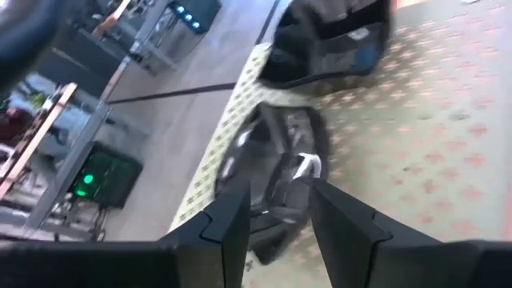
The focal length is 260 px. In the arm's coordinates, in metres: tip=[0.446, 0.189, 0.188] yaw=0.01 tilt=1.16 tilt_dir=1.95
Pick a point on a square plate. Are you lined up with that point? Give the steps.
Square plate: at (327, 40)
Spot straight below the gripper: (339, 229)
Error right in the image: about 0.028 m (measured parallel to the ground, though from here the point appears left of the landing spot)
Error up in the image: about 0.143 m
Image right, in the arm's axes = (cos(yaw), sin(yaw)) = (cos(0.01), sin(0.01)) = (1.000, 0.010)
Image up, in the arm's axes = (-sin(yaw), cos(yaw)) = (-0.010, 1.000)
Move = error right * image right + error up * image up = 0.028 * (1.000, 0.010) + 0.143 * (-0.010, 1.000) = (0.027, 0.143) m
Target = tip + move = (0.446, 0.189) + (0.027, 0.143) = (0.473, 0.332) m
Length of the move = sqrt(0.027^2 + 0.143^2) = 0.146 m
Lined up (within 0.02 m)? 0.146 >= 0.02, so no
